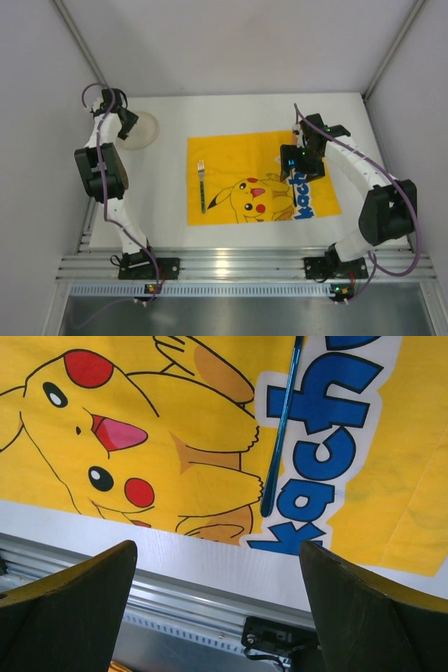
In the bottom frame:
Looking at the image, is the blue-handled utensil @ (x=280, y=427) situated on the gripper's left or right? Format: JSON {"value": "right"}
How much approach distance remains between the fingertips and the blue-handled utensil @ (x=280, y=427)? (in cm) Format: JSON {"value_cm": 9.0}
